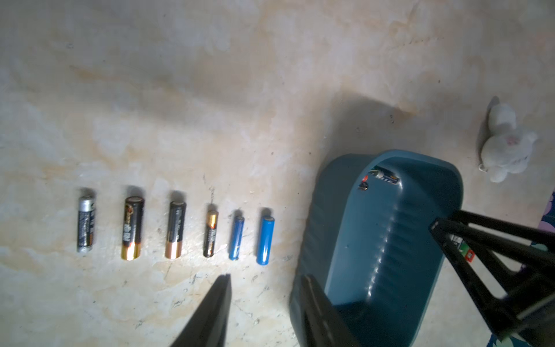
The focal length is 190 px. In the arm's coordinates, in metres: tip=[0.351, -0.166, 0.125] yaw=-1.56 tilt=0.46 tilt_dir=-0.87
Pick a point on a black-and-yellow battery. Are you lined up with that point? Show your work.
Black-and-yellow battery: pixel (212, 213)
Spot straight below the gripper: (232, 207)
Error right in the picture ≈ -0.020 m
Error up in the picture ≈ -0.001 m
Picture right, in the arm's axes = (cos(yaw), sin(yaw)) = (cos(-1.56), sin(-1.56)) = (0.011, -1.000)
Picture up, in the arm's axes = (-sin(yaw), cos(yaw)) = (1.000, 0.011)
Move = error right × picture right + error up × picture up = -0.020 × (0.011, -1.000) + (-0.001) × (1.000, 0.011) = (-0.001, 0.020) m
Goal = tip + move = (0.351, -0.166) + (-0.001, 0.020) = (0.350, -0.146) m
Distance to move = √((-0.001)² + 0.020²) = 0.02002 m
Lined up (within 0.02 m)? 0.02002 ≥ 0.02, so no
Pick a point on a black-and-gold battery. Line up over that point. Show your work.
Black-and-gold battery: pixel (133, 211)
Spot straight below the gripper: (232, 207)
Error right in the picture ≈ -0.081 m
Error up in the picture ≈ 0.011 m (measured parallel to the ground, though from here the point appears below the landing spot)
Picture right, in the arm's axes = (cos(yaw), sin(yaw)) = (cos(-1.56), sin(-1.56)) = (0.011, -1.000)
Picture up, in the arm's axes = (-sin(yaw), cos(yaw)) = (1.000, 0.011)
Move = error right × picture right + error up × picture up = -0.081 × (0.011, -1.000) + 0.011 × (1.000, 0.011) = (0.010, 0.081) m
Goal = tip + move = (0.351, -0.166) + (0.010, 0.081) = (0.361, -0.085) m
Distance to move = √(0.010² + 0.081²) = 0.082 m
Already lined up (within 0.02 m)? 0.082 ≥ 0.02, so no
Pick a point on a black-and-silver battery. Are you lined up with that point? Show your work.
Black-and-silver battery: pixel (85, 223)
Spot straight below the gripper: (232, 207)
Error right in the picture ≈ -0.116 m
Error up in the picture ≈ 0.004 m
Picture right, in the arm's axes = (cos(yaw), sin(yaw)) = (cos(-1.56), sin(-1.56)) = (0.011, -1.000)
Picture up, in the arm's axes = (-sin(yaw), cos(yaw)) = (1.000, 0.011)
Move = error right × picture right + error up × picture up = -0.116 × (0.011, -1.000) + 0.004 × (1.000, 0.011) = (0.003, 0.116) m
Goal = tip + move = (0.351, -0.166) + (0.003, 0.116) = (0.354, -0.050) m
Distance to move = √(0.003² + 0.116²) = 0.116 m
Lined up (within 0.02 m)? 0.116 ≥ 0.02, so no
